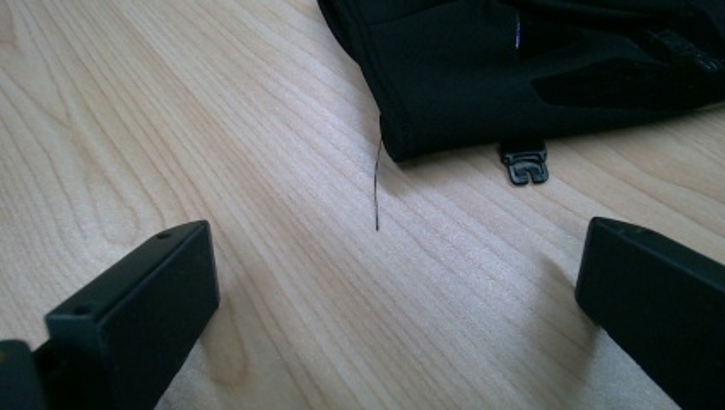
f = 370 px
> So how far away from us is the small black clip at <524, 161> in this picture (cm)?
11.4 cm.
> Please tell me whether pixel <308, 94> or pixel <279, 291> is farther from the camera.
Pixel <308, 94>.
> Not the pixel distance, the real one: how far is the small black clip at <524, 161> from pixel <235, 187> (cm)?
8.8 cm.
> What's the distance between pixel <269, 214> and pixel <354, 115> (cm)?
4.4 cm.
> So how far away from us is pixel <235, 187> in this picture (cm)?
11.2 cm.
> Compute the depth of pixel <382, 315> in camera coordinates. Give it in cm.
9.5 cm.
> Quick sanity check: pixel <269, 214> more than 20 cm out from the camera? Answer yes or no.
No.
